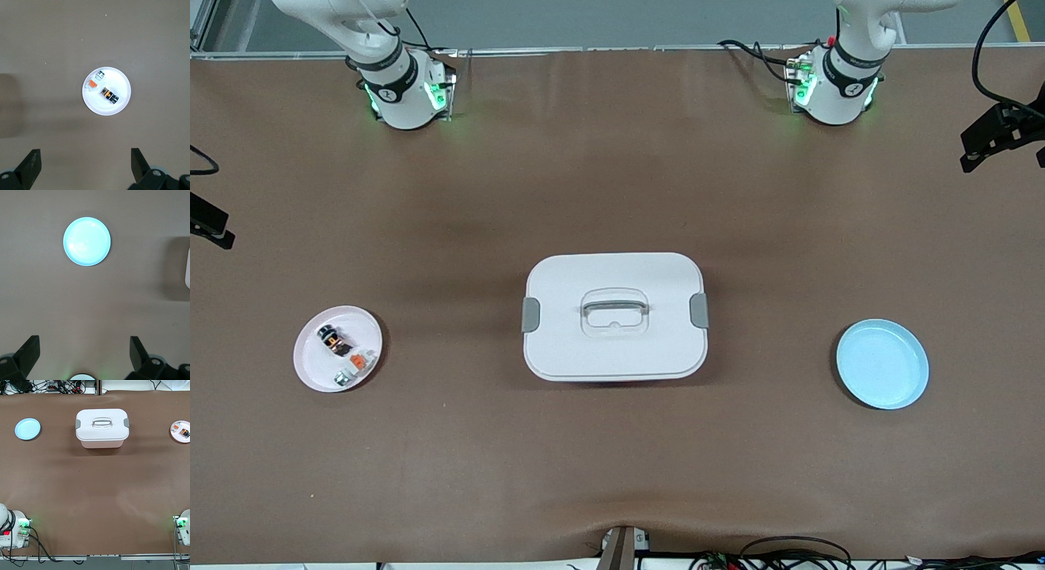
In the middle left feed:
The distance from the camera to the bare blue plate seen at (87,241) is 61.3 cm.
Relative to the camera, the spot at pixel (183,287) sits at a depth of 62.9 cm.
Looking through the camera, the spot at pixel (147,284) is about 63.4 cm away.
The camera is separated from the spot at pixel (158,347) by 67.4 cm.
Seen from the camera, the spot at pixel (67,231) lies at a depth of 60.6 cm.
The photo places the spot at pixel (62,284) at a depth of 65.0 cm.
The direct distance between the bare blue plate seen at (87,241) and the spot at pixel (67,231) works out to 8.9 cm.
